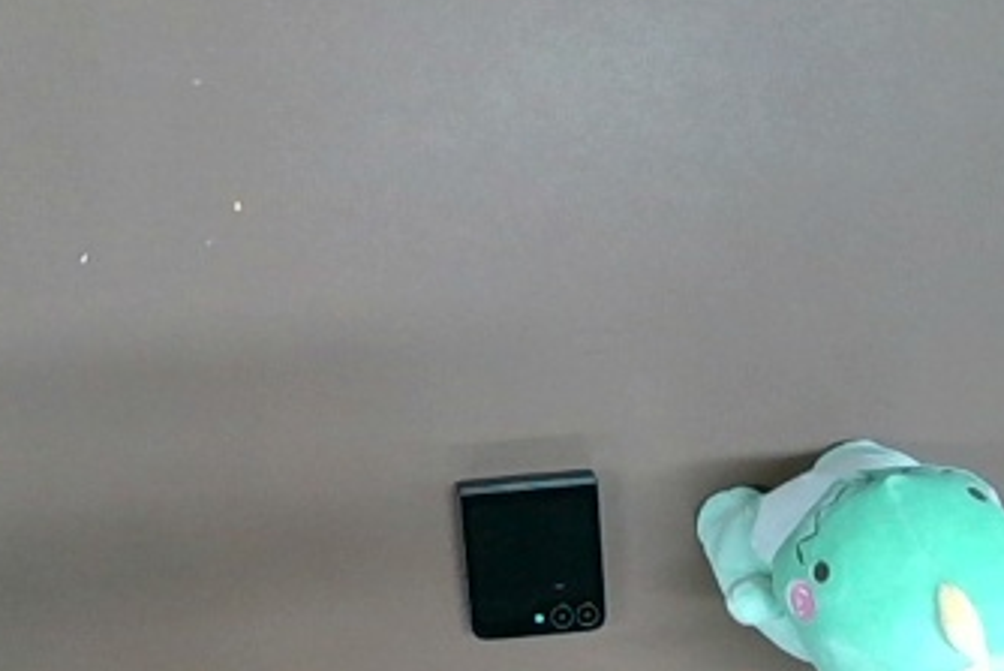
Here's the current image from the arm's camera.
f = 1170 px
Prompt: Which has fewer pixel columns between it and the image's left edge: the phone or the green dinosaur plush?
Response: The phone

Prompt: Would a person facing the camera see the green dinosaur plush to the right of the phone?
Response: No

